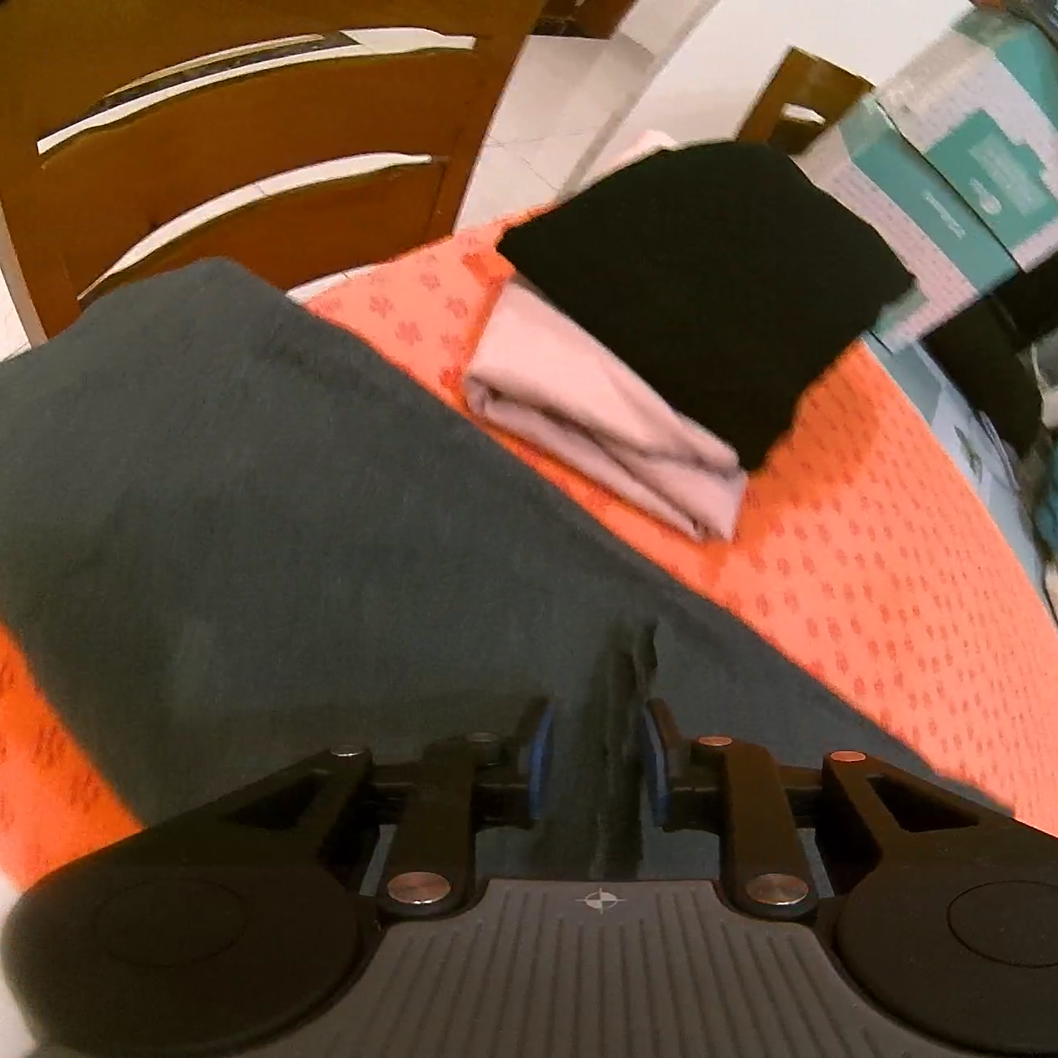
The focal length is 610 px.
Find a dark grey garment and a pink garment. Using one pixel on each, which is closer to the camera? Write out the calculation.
Dark grey garment: at (240, 545), depth ≈ 15.7 cm
Pink garment: at (543, 380), depth ≈ 23.1 cm
Comparison: 15.7 < 23.1
Closer to the camera: dark grey garment
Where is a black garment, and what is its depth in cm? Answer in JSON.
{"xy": [706, 262], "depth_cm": 23.8}
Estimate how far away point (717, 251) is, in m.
0.240
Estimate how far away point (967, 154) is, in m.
0.302
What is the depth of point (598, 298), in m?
0.239
